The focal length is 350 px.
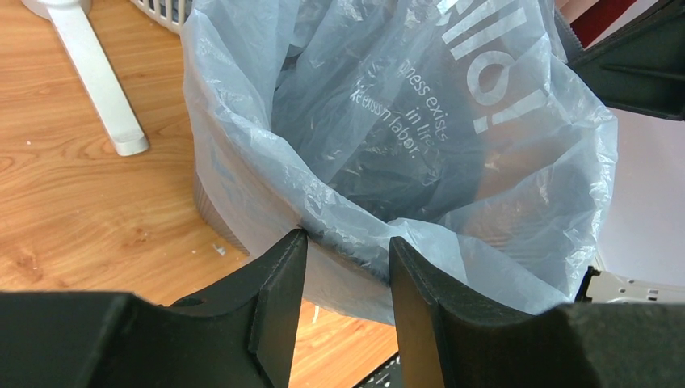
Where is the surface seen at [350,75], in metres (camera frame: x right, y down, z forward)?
(0.001, -0.089, 0.253)

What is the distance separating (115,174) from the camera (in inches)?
14.19

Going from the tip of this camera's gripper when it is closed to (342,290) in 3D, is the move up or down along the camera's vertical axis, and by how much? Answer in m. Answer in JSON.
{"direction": "down", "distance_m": 0.025}

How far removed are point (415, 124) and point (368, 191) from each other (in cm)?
6.5

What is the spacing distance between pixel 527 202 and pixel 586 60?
0.331 feet

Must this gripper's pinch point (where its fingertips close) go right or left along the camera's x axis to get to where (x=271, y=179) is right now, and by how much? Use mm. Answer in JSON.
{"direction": "left", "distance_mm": 28}

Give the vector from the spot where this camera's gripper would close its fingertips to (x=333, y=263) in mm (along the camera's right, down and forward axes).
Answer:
(-6, 10, 0)

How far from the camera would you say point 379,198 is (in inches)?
11.41

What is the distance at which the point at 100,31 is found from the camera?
1.236 ft

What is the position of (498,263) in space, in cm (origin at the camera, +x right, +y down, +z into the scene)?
(8.7, 3.8, 20.2)

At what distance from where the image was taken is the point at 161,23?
0.376 m

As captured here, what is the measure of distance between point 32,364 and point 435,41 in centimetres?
27.2

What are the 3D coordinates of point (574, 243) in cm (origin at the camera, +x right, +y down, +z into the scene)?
(13.3, 2.7, 20.4)

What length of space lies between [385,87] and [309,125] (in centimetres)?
6.3

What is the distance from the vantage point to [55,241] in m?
0.327

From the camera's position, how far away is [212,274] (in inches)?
15.21

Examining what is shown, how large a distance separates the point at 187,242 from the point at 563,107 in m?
0.372

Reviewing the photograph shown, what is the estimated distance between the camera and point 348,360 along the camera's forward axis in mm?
443

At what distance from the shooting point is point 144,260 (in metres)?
0.359

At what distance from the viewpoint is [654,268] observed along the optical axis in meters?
0.681

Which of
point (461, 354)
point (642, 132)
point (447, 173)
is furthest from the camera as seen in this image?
point (642, 132)

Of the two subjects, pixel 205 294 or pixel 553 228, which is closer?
pixel 205 294

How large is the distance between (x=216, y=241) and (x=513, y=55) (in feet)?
1.119

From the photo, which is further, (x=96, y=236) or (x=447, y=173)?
(x=96, y=236)

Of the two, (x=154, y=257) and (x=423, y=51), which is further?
(x=154, y=257)

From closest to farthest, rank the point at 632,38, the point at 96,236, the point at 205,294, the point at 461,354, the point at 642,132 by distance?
the point at 461,354 → the point at 205,294 → the point at 632,38 → the point at 96,236 → the point at 642,132

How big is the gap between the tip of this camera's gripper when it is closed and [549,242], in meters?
0.138
